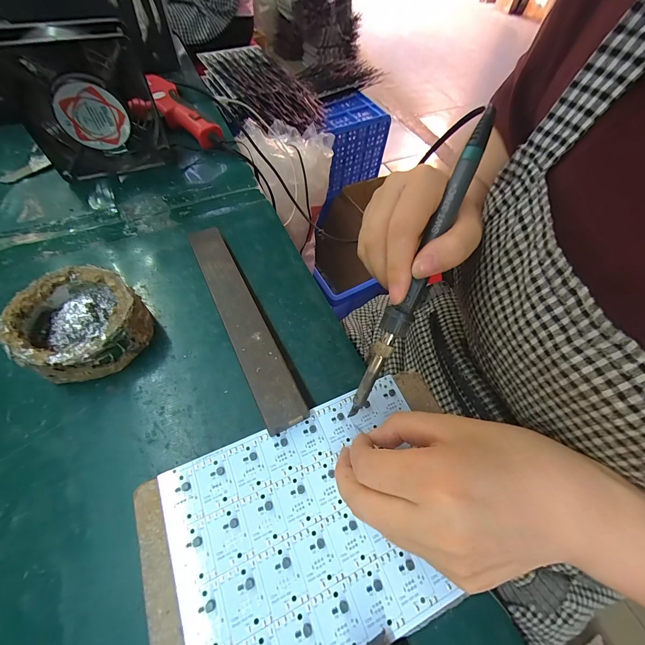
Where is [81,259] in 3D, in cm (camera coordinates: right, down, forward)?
(-23.0, -6.1, 28.9)

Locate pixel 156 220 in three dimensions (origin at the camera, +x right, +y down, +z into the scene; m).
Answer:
(-0.175, -0.108, 0.320)

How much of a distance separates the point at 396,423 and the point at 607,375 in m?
0.10

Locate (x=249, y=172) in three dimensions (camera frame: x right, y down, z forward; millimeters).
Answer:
(-91, -187, 377)

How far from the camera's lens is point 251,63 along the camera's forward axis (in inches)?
35.21

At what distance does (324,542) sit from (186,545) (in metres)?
0.08

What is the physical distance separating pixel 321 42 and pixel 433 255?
2568mm

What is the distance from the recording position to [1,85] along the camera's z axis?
263 millimetres

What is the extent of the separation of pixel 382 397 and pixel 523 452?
9.4 centimetres

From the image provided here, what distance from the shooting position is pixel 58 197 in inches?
12.84

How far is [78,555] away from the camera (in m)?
0.18

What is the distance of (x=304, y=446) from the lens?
20.3cm

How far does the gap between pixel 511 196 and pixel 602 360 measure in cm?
11.3

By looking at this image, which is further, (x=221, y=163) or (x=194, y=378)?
(x=221, y=163)

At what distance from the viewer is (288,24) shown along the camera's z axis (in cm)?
195.4

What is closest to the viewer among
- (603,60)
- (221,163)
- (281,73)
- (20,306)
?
(603,60)

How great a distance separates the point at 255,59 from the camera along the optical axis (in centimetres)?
91.3

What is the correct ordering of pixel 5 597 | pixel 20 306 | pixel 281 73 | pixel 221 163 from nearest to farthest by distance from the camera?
pixel 5 597, pixel 20 306, pixel 221 163, pixel 281 73

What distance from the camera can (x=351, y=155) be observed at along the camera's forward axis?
1.12m

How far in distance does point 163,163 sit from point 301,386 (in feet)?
1.05

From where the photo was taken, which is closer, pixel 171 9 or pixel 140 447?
pixel 140 447

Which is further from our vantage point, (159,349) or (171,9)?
(171,9)

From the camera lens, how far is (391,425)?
0.18 metres
